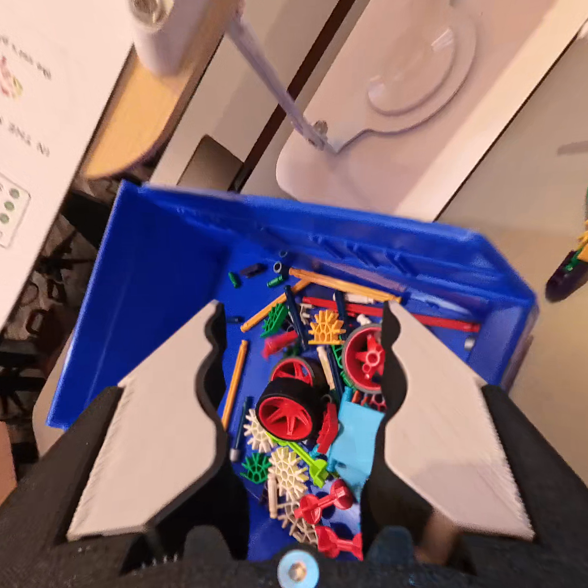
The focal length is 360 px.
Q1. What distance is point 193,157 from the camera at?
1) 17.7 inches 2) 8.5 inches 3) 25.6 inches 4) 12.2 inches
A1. 1

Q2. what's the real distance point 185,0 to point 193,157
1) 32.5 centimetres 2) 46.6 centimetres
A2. 1

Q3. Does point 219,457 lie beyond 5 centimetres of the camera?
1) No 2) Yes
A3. 2

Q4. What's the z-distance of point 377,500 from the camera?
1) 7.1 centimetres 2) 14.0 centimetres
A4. 1

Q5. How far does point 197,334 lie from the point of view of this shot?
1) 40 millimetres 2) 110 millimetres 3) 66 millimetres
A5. 2

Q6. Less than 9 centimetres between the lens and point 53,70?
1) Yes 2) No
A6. 2

